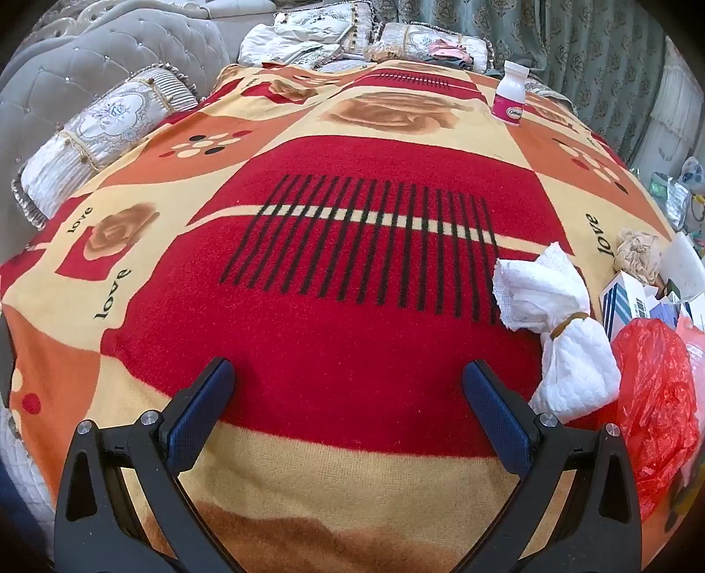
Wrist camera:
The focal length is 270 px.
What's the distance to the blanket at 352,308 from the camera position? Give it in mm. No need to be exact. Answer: 123
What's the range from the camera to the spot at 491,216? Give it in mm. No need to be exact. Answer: 164
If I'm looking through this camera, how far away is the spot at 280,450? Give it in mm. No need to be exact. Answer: 86
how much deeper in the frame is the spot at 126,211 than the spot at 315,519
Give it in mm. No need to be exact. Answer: 179
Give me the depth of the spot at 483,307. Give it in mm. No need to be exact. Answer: 122
